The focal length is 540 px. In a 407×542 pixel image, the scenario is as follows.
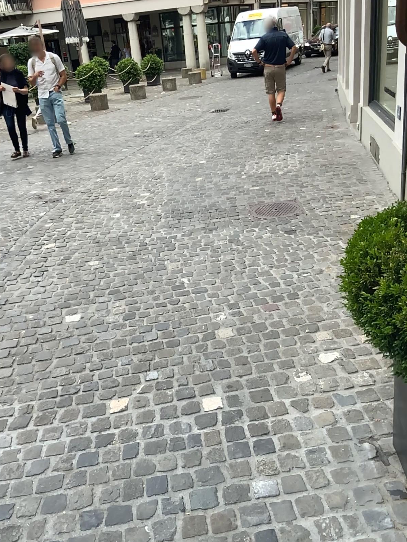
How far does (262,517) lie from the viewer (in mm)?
1900

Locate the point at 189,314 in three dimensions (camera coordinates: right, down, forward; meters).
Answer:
(-0.09, 0.27, 3.42)

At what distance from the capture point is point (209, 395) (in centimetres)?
260

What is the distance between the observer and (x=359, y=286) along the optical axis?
1521 millimetres

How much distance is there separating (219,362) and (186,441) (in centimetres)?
61

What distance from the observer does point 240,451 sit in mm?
2226

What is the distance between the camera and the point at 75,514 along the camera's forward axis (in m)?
2.02

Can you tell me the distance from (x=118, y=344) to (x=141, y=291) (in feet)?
2.39

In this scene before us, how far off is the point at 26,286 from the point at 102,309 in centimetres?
86

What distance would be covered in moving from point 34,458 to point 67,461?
15 centimetres

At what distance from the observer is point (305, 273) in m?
3.77

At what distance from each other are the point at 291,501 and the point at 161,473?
0.53 m

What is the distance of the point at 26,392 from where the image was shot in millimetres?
2812

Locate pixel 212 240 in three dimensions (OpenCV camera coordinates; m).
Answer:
(0.07, -0.26, 4.60)

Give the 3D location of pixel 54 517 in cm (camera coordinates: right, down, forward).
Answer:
(-55, 92, 202)

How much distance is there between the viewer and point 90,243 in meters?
4.91

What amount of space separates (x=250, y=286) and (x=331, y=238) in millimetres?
1002

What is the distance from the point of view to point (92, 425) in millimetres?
2489
